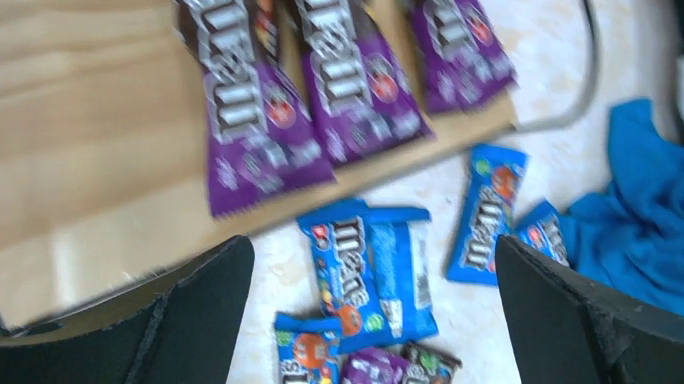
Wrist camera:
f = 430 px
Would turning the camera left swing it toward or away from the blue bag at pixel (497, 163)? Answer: away from
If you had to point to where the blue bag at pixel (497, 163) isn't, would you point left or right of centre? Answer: left
